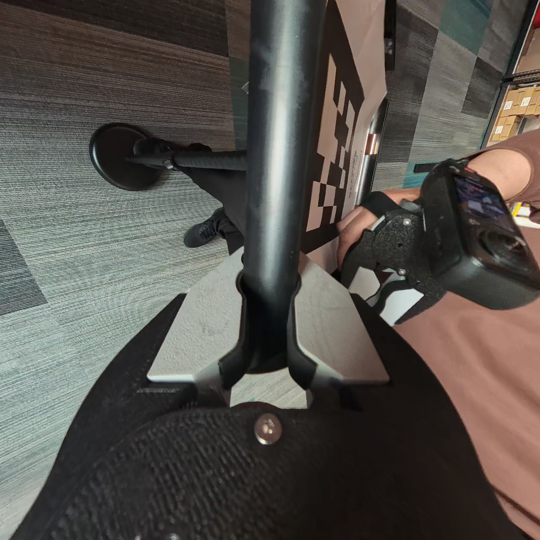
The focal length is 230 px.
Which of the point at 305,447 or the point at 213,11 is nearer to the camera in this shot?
the point at 305,447

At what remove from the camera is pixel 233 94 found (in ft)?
3.48

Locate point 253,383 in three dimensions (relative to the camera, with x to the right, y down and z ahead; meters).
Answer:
(-0.144, 0.977, 1.946)

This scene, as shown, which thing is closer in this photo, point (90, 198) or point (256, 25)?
point (256, 25)

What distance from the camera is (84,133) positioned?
81.8 cm

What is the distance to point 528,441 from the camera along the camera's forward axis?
0.23 m

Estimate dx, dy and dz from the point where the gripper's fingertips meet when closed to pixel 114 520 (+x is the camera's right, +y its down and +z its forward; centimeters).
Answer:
(-2.6, 5.7, -11.4)

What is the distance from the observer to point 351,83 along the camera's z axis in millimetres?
183

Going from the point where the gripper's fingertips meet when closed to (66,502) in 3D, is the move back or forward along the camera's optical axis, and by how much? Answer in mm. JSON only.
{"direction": "back", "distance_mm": 111}

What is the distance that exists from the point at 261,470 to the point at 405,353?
0.172 feet

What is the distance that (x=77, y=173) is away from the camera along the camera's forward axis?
33.26 inches

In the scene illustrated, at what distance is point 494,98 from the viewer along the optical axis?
2798 mm

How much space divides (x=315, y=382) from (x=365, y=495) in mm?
30

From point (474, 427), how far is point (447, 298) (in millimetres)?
142

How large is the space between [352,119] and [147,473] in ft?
0.92

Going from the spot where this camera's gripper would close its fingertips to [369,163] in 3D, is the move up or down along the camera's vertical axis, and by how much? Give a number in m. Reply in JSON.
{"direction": "up", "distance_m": 0.142}

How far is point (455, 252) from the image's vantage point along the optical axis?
0.12 metres

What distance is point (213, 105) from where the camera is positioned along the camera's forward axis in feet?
3.37

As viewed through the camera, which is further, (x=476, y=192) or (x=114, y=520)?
(x=476, y=192)

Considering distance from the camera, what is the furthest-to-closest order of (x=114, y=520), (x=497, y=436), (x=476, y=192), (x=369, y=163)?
(x=369, y=163) > (x=497, y=436) > (x=476, y=192) > (x=114, y=520)

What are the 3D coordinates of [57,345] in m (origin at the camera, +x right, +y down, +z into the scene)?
(-0.935, 0.333, 0.999)

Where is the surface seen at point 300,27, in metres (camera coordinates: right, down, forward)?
(0.009, -0.074, 0.069)

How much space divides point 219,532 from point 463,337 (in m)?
0.33

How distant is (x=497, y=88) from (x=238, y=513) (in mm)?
4515

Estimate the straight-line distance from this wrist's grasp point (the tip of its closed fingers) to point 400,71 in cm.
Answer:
229.7

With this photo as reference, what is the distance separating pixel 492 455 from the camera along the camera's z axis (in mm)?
240

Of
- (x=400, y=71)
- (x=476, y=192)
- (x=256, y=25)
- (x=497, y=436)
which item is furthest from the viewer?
(x=400, y=71)
